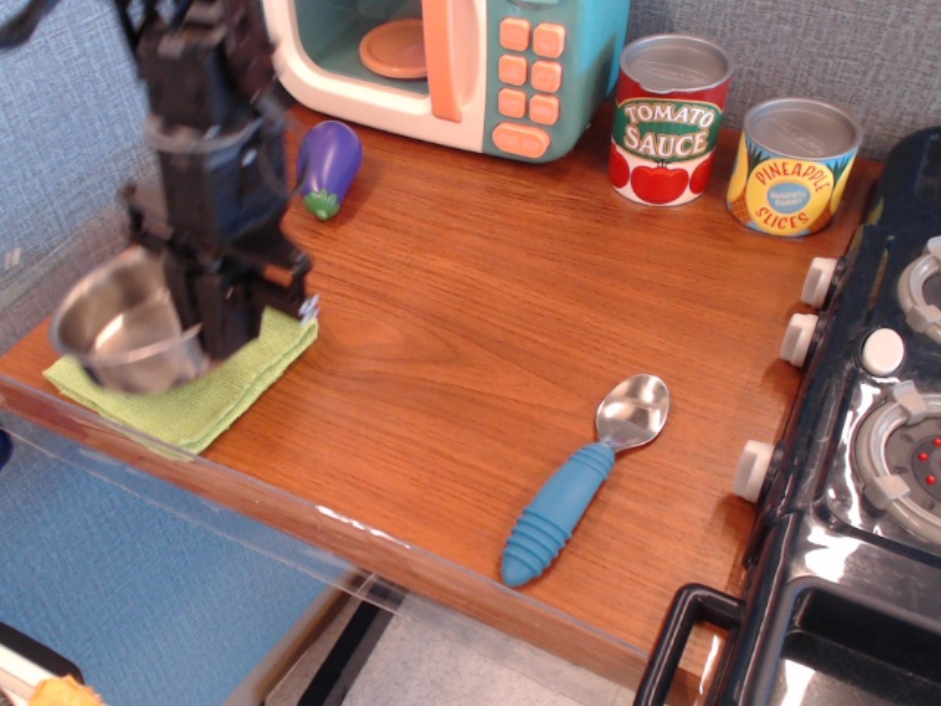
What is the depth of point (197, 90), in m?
0.324
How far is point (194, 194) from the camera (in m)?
0.351
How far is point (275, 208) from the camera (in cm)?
38.3
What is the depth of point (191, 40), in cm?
31.5
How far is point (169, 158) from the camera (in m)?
0.347
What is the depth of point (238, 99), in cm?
33.8
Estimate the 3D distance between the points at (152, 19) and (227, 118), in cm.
4.5
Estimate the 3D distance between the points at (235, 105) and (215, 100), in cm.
1.6
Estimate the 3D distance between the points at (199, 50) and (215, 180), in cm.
5.0
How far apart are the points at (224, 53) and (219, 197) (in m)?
0.056
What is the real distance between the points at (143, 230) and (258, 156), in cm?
7.2
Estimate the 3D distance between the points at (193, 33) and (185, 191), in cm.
6.2
